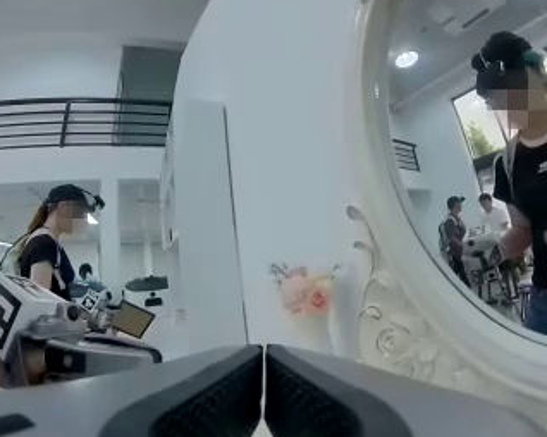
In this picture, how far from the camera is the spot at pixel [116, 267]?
Its depth is about 276 cm.
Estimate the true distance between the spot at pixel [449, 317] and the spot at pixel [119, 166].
That's roughly 374 cm.
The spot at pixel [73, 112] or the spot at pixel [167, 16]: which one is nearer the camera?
That would be the spot at pixel [73, 112].
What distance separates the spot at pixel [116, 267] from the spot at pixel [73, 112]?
Looks like 240 cm.
